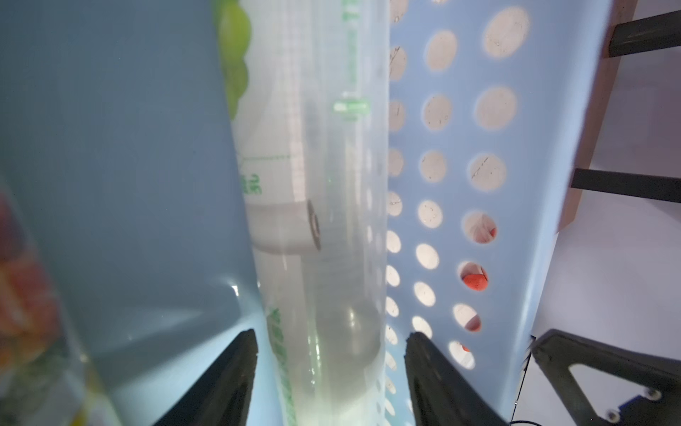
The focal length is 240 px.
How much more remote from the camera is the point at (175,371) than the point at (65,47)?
By about 3.4 centimetres.
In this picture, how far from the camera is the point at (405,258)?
Depth: 8.6 centimetres.
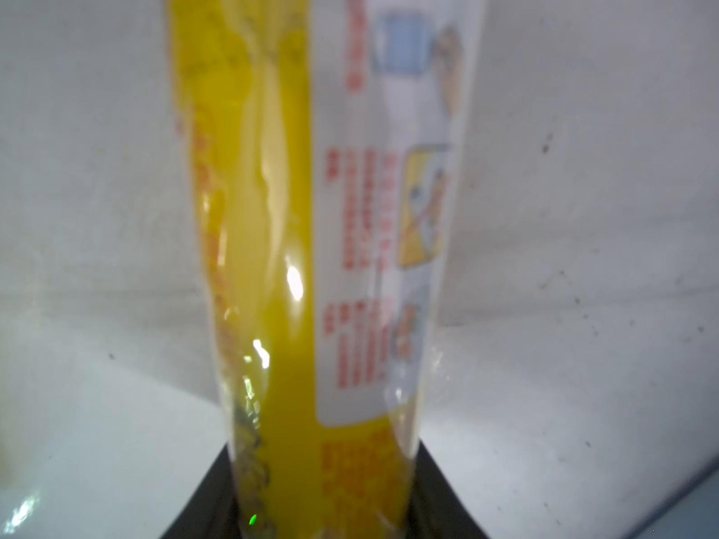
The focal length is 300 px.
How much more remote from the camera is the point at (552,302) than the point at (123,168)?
By about 2.3 centimetres.
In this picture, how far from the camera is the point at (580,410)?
Depth: 10.5 centimetres.
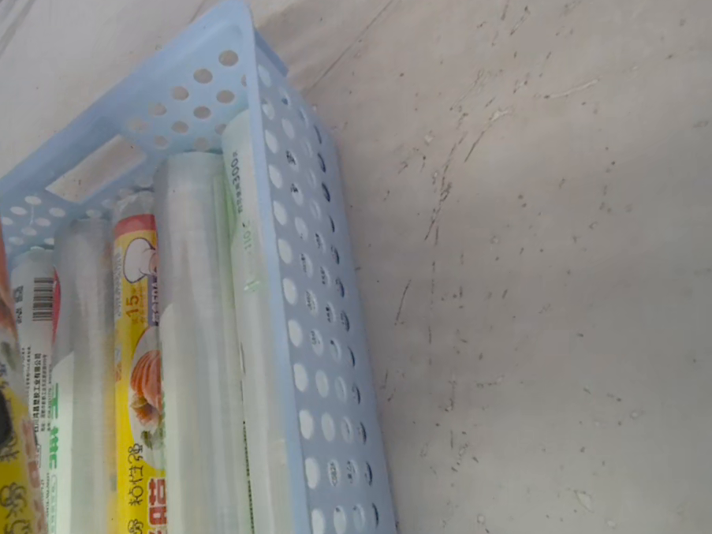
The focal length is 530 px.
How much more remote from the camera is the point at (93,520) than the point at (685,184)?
By about 3.6 centimetres.
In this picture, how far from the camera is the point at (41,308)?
Depth: 30.3 centimetres.
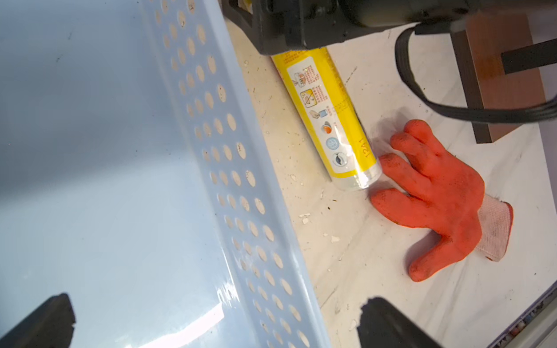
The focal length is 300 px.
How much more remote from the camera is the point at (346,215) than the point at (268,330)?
By about 7.8 centimetres.
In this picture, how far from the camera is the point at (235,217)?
Depth: 19.1 centimetres.
